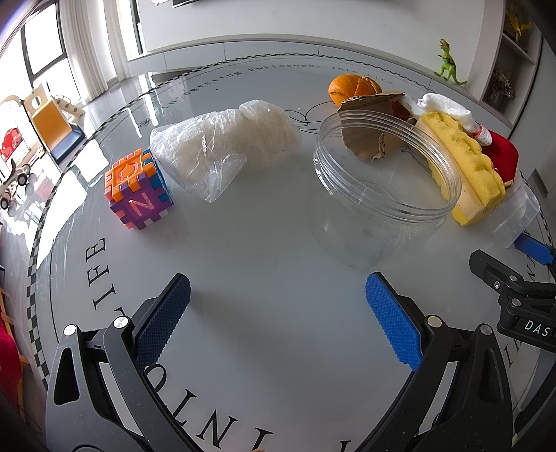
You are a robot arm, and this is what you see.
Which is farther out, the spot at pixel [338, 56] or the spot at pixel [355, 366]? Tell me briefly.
The spot at pixel [338, 56] is the farther one.
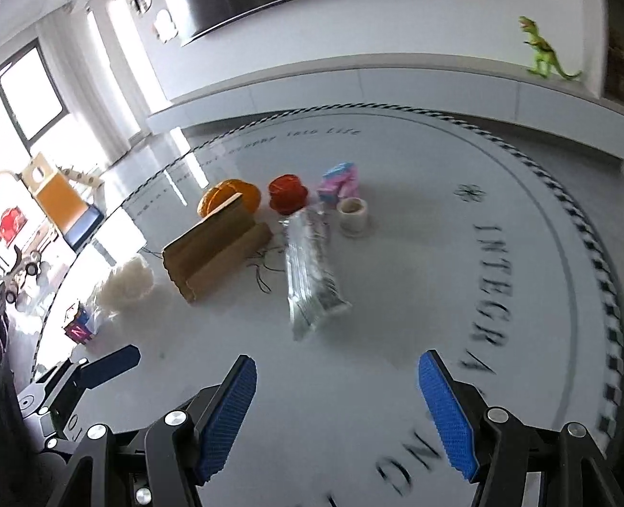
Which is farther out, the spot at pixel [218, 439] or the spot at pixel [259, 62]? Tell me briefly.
The spot at pixel [259, 62] is the farther one.
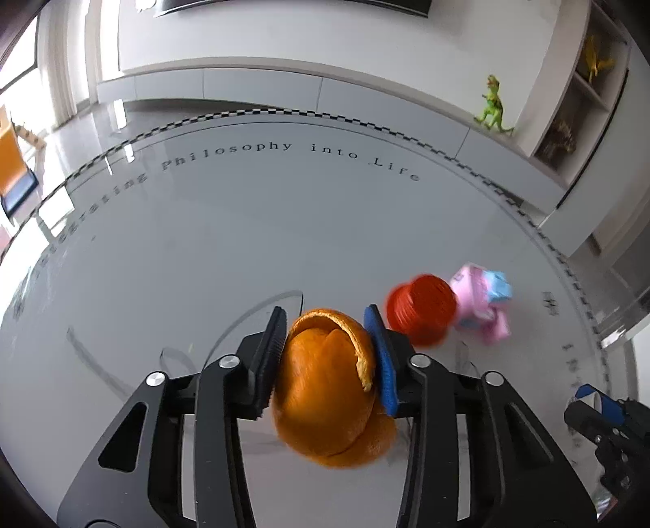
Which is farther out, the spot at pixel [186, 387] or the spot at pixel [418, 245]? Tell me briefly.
The spot at pixel [418, 245] is the farther one.
